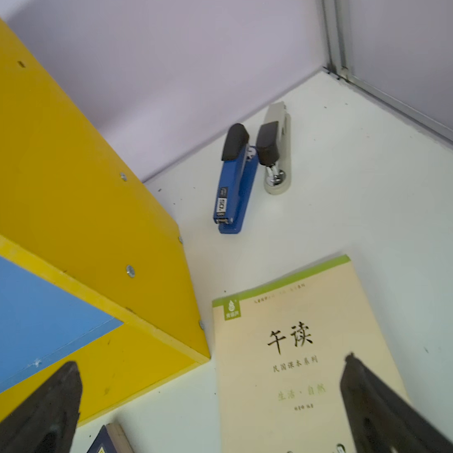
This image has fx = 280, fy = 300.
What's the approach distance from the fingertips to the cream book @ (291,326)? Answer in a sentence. The gripper's remaining advance to be level with the cream book is 146 millimeters.
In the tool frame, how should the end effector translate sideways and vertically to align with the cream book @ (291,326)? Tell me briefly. Go 84 millimeters to the right and 131 millimeters down.
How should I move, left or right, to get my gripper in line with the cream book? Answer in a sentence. Relative to the gripper, the cream book is on the right.
